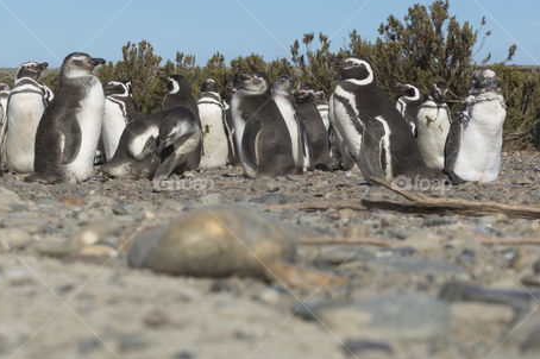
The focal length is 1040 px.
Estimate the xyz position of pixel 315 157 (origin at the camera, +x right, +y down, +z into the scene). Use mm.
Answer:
(648, -314, 15127)

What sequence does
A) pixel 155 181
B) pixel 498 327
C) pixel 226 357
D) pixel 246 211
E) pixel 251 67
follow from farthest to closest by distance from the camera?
pixel 251 67
pixel 155 181
pixel 246 211
pixel 498 327
pixel 226 357

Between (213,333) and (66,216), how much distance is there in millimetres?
2981

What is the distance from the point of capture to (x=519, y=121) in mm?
20571

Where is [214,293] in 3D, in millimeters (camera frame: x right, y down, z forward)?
(-184, 378, 3461)

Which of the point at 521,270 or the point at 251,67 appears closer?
the point at 521,270

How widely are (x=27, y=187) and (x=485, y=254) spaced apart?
7036 millimetres

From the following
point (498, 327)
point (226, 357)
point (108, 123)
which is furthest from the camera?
point (108, 123)

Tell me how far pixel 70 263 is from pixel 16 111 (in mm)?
9044

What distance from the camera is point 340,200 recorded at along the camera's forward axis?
7103mm

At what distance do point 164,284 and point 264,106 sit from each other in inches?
386

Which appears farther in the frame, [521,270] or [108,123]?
[108,123]

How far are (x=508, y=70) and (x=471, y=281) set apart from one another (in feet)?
57.8

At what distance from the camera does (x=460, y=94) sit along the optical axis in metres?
20.3

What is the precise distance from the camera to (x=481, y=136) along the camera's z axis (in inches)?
483

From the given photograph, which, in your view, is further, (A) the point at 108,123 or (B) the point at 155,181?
(A) the point at 108,123

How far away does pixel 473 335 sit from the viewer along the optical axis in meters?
3.13

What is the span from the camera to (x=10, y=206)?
238 inches

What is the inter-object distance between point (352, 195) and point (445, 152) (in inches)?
163

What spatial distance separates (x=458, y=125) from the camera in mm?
12557

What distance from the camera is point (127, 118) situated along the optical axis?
1401cm

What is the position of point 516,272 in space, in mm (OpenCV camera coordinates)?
(939, 359, 4101)

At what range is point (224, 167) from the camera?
49.9 ft
